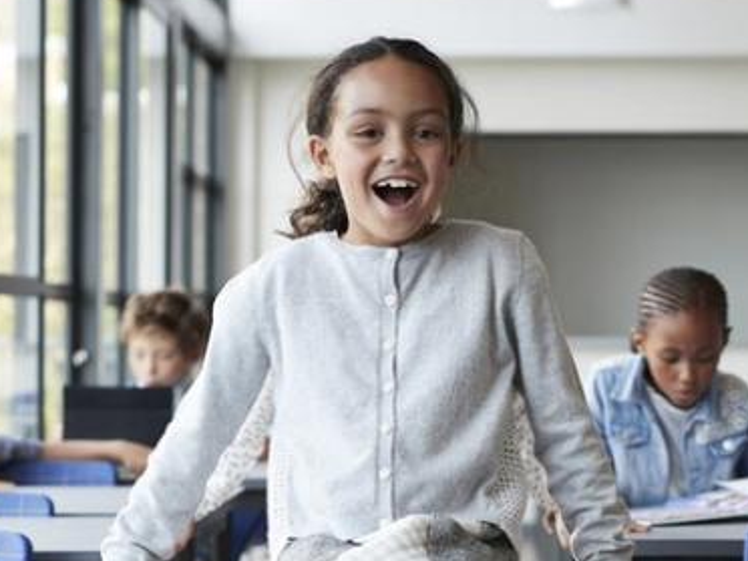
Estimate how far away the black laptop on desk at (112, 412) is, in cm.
566.0
